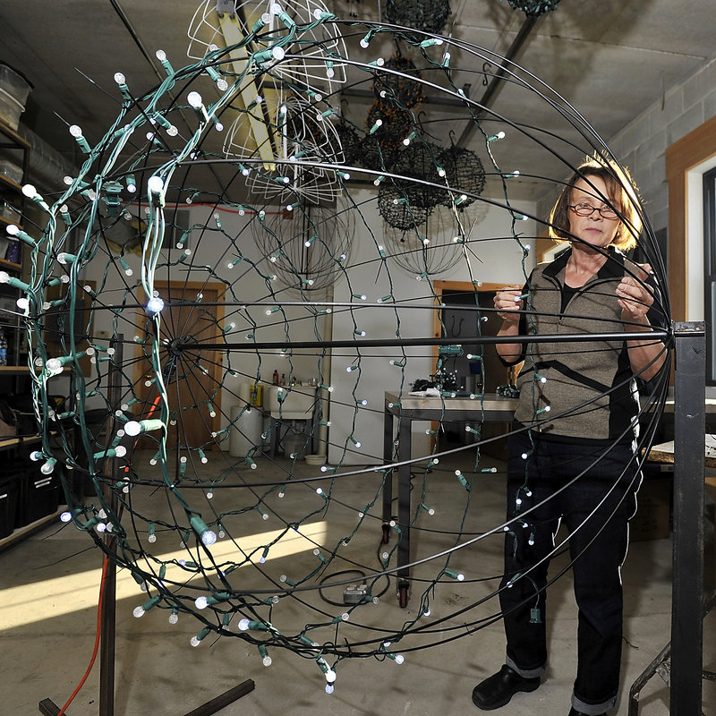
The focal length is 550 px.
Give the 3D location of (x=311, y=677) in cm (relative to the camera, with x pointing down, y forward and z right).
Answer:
(91, 156, -13)

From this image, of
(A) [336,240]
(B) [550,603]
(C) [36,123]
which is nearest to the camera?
(B) [550,603]

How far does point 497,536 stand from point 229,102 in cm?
280

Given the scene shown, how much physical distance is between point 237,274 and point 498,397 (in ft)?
13.8

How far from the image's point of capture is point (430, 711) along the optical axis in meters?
1.42

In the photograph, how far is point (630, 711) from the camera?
1296 mm

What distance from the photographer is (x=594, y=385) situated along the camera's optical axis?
4.12ft

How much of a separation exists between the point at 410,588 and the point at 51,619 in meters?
1.31

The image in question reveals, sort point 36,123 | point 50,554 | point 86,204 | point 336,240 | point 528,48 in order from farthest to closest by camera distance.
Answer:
1. point 336,240
2. point 36,123
3. point 528,48
4. point 50,554
5. point 86,204

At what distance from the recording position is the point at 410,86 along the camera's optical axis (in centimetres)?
252

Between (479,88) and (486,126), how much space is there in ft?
1.60

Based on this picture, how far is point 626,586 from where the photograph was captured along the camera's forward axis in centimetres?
226

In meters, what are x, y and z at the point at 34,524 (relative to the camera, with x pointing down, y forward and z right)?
(0.87, 2.88, -1.69)

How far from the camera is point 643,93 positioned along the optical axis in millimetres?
3596

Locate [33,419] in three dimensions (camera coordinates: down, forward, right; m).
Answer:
(0.34, 3.02, -1.77)

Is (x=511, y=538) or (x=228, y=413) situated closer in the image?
(x=511, y=538)

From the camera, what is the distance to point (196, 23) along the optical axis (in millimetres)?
2830

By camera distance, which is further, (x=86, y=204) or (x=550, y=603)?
(x=550, y=603)

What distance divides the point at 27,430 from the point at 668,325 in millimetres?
3299

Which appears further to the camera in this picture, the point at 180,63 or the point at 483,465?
the point at 483,465

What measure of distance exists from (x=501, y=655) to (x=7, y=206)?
9.56 ft

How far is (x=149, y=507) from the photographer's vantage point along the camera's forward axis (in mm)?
3365

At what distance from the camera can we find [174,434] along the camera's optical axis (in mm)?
6000
